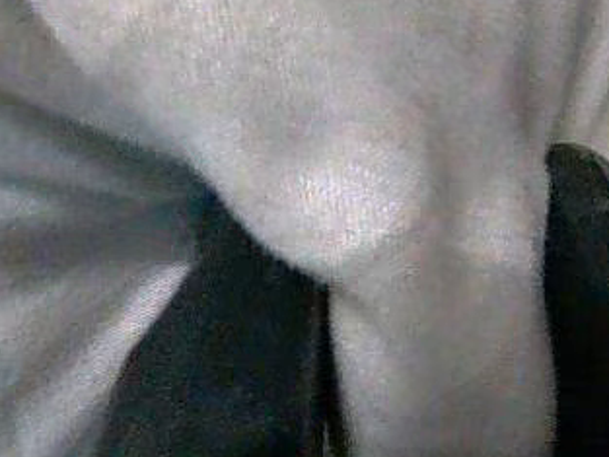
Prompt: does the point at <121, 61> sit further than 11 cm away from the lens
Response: no

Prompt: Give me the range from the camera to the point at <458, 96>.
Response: 6.1 cm

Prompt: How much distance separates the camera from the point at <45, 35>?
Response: 6.4 cm

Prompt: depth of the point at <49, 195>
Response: 7.7 cm

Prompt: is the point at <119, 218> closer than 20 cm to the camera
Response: yes

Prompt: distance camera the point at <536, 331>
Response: 6.5 cm

